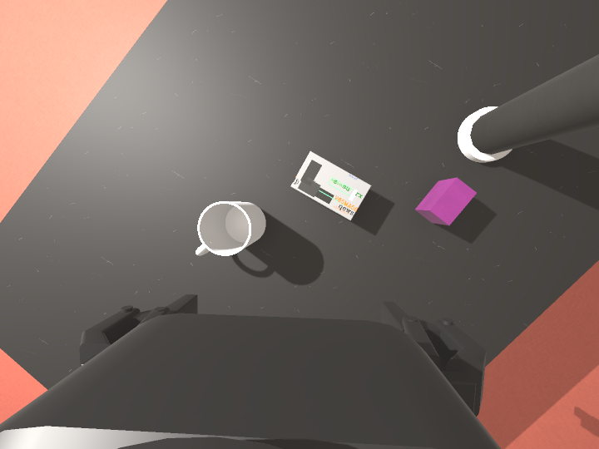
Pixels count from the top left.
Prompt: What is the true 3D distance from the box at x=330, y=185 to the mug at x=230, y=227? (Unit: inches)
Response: 8.0 in

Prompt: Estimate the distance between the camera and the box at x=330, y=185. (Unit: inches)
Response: 16.8 in

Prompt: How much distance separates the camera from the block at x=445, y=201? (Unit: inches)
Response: 16.2 in

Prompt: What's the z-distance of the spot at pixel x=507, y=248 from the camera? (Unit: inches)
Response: 18.5 in

